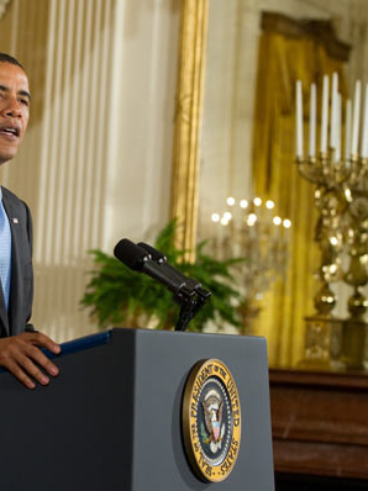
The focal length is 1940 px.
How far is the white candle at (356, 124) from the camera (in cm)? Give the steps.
Opposite edges: (358, 80), (354, 158)
Real span ~ 38.3 cm
Span in the image = sqrt((358 - 354)**2 + (158 - 80)**2) = 78 px
Distance = focal length * real span / span in the image = 1940 * 38.3 / 78 = 952.6 cm
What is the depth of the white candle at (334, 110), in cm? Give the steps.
Opposite edges: (337, 73), (334, 158)
Real span ~ 41.7 cm
Span in the image = sqrt((337 - 334)**2 + (158 - 73)**2) = 85 px
Distance = focal length * real span / span in the image = 1940 * 41.7 / 85 = 951.7 cm
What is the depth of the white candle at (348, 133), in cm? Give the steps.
Opposite edges: (350, 99), (347, 161)
Real span ~ 30.3 cm
Span in the image = sqrt((350 - 347)**2 + (161 - 99)**2) = 62 px
Distance = focal length * real span / span in the image = 1940 * 30.3 / 62 = 948.1 cm
